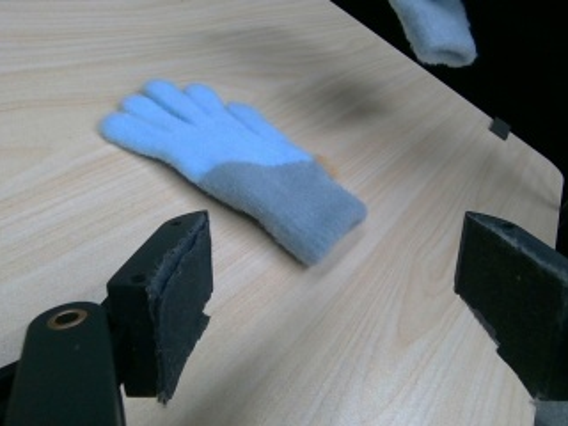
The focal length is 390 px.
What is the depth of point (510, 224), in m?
0.088
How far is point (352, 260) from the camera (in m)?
0.195
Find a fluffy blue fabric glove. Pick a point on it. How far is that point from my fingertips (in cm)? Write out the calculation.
Where the fingertips would meet: at (334, 238), depth ~ 11.4 cm
Fluffy blue fabric glove: at (213, 137), depth ~ 19.7 cm
Ahead = object depth - fingertip depth = 19.7 - 11.4 = 8.3 cm
Right of the fingertips ~ -5.5 cm
Down from the fingertips ~ -4.6 cm
Distance = sqrt(ahead**2 + right**2 + down**2) = sqrt(8.3**2 + (-5.5)**2 + (-4.6)**2) = 11.0 cm
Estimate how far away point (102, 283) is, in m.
0.136
